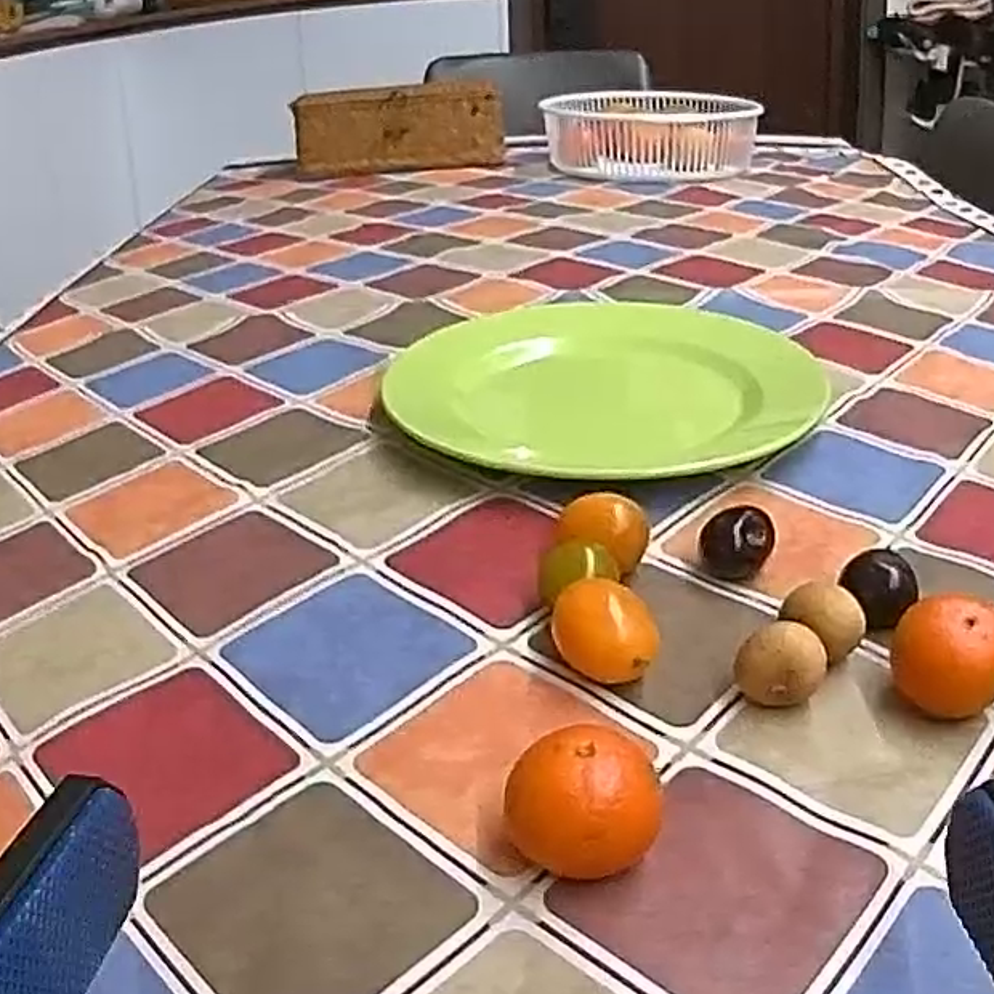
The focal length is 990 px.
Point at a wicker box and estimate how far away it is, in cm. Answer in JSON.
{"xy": [398, 125], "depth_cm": 110.7}
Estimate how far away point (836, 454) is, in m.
0.45
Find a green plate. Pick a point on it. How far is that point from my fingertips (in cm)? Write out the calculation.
Where the fingertips would meet: at (542, 762), depth ≈ 13.1 cm
Green plate: at (606, 390), depth ≈ 50.8 cm
Ahead = object depth - fingertip depth = 50.8 - 13.1 = 37.7 cm
Right of the fingertips ≈ 3.3 cm
Down from the fingertips ≈ -9.4 cm
Straight-line distance = √(ahead² + right² + down²) = √(37.7² + 3.3² + (-9.4)²) = 39.0 cm
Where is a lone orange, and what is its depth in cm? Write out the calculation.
Position in the image: (582, 804)
Opposite edges: (501, 803), (662, 803)
Size in the image = 662 - 501 = 161 px
Physical size ≈ 4.0 cm
Depth = focal length · physical size / size in the image = 990 · 4.0 / 161 = 24.6 cm
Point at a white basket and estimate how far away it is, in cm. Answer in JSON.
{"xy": [651, 130], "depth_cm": 101.2}
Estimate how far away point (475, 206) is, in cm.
93.3
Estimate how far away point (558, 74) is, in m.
1.46
